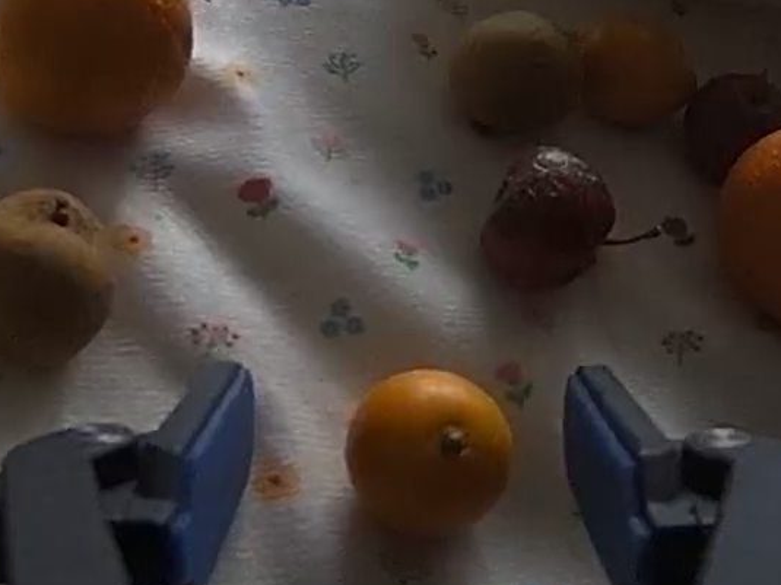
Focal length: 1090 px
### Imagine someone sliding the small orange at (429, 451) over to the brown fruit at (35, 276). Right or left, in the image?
left

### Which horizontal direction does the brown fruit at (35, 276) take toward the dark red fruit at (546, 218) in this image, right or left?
right

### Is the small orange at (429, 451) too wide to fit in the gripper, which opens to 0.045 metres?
no

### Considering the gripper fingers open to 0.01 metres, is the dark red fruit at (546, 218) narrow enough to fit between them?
no

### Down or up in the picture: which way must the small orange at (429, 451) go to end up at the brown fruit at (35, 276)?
up

